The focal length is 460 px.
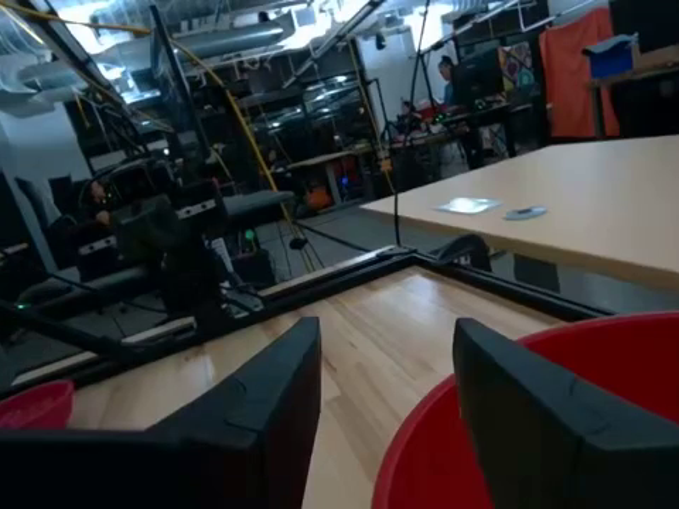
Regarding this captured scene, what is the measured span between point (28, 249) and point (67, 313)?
11.698ft

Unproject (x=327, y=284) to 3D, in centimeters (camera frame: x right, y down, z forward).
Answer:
(-2.1, 5.3, 81.2)

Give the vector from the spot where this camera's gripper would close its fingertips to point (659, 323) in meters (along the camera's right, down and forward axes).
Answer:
(0.168, 0.019, 0.144)

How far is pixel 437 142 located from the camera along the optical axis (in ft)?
15.606

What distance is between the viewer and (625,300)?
19.87 inches

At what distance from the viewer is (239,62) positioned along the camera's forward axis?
18.270ft

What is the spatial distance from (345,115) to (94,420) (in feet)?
17.943

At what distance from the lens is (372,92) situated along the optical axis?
18.410 feet

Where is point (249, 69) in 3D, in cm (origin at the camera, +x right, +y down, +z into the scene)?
(-110.0, -226.5, 564.5)

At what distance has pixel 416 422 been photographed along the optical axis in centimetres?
23.8

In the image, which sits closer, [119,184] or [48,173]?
[119,184]

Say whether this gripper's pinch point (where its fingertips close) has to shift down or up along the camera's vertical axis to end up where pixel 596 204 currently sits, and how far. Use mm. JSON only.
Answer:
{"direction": "up", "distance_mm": 104}

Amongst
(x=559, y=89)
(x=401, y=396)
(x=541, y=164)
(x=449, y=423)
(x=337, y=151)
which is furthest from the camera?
(x=337, y=151)

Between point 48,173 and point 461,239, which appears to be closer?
point 461,239

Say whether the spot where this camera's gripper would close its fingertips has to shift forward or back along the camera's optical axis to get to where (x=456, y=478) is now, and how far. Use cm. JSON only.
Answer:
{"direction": "forward", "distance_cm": 13.3}

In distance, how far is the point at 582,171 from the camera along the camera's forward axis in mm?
1040

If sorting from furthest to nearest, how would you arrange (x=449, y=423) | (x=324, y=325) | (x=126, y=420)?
(x=324, y=325) → (x=126, y=420) → (x=449, y=423)

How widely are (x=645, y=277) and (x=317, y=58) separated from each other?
5.633 m

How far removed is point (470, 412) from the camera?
94 millimetres

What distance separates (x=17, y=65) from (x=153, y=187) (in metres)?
5.176

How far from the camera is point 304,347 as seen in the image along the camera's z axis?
0.087 m

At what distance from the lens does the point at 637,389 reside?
26.0 cm

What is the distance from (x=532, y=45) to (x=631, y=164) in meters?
4.400

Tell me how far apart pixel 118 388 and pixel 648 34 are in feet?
10.255

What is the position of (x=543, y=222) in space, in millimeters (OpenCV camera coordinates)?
(336, -52, 754)

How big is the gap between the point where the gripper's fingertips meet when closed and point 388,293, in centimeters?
63.5

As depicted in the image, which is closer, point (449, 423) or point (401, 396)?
point (449, 423)
